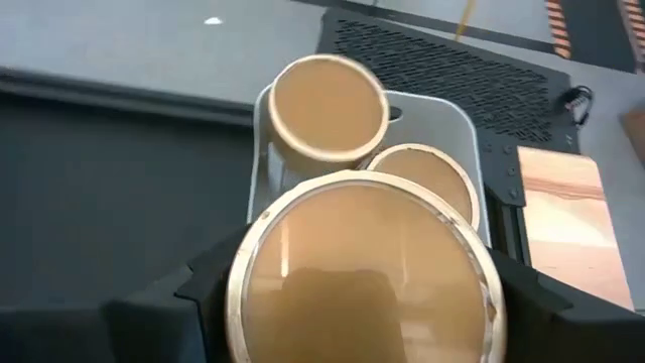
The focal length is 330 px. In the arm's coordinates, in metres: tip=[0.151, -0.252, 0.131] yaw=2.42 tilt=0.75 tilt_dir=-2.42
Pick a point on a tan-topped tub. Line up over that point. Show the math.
Tan-topped tub: at (363, 272)
Spot straight below the gripper: (355, 239)
Offset right in the image ~ -0.004 m
Offset up in the image ~ -0.013 m
Image right, in the arm's axes = (cos(yaw), sin(yaw)) = (cos(2.42), sin(2.42)) = (-0.751, 0.661)
Image up, in the arm's axes = (-sin(yaw), cos(yaw)) = (-0.661, -0.751)
Move = offset right * image right + offset up * image up = -0.004 * (-0.751, 0.661) + (-0.013) * (-0.661, -0.751) = (0.012, 0.007) m
Goal = tip + move = (0.151, -0.252) + (0.012, 0.007) = (0.163, -0.245) m
Length of the move = sqrt(0.012**2 + 0.007**2) = 0.014 m
Lined up before moving (within 0.02 m)? 0.014 < 0.02, so yes
